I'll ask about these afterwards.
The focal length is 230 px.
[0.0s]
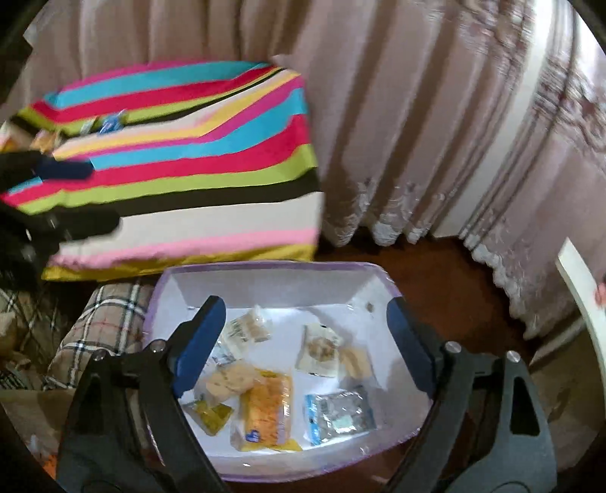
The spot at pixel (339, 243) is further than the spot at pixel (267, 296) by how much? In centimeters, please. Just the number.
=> 68.9
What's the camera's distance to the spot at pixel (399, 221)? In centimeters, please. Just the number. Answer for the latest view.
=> 98.8
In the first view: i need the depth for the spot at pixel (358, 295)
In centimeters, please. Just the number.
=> 36.5
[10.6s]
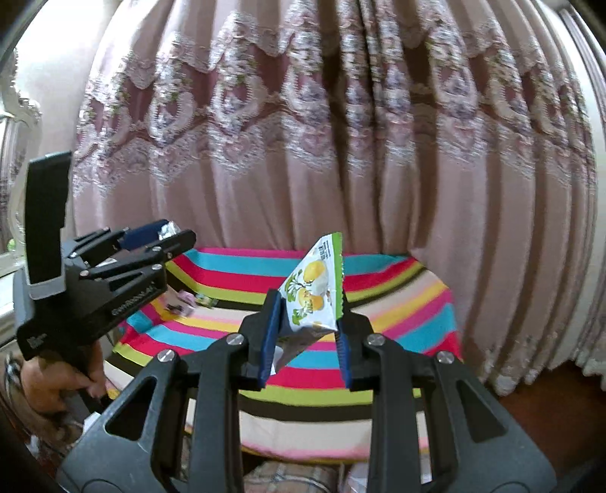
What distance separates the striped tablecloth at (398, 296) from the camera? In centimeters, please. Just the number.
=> 58.9
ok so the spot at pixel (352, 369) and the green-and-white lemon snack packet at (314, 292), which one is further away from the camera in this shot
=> green-and-white lemon snack packet at (314, 292)
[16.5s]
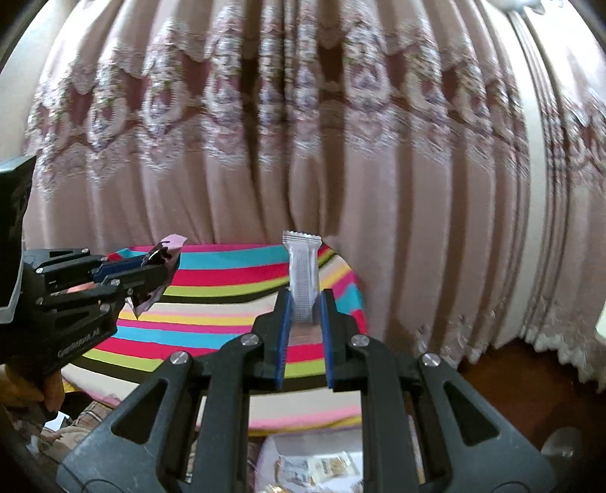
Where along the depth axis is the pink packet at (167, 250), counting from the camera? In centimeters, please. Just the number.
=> 15.0
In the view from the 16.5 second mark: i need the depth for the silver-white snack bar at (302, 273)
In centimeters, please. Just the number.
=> 12.1
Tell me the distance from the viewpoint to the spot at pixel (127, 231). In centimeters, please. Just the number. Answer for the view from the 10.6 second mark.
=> 15.9
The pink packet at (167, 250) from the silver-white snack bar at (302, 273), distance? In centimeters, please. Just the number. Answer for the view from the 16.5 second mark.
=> 10.5
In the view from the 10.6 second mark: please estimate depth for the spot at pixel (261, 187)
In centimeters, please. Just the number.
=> 72.8
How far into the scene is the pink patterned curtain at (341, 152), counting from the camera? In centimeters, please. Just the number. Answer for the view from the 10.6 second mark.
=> 66.3
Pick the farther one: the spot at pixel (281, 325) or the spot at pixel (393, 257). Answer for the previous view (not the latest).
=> spot at pixel (393, 257)
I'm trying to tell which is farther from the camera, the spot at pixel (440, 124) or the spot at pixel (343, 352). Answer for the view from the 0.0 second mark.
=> spot at pixel (440, 124)
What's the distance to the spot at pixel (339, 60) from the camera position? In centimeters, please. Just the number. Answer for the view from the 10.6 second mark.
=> 58.2
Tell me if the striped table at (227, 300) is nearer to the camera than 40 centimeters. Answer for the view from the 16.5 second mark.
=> nope
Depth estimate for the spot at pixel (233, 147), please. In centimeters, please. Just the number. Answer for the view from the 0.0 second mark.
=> 41.5
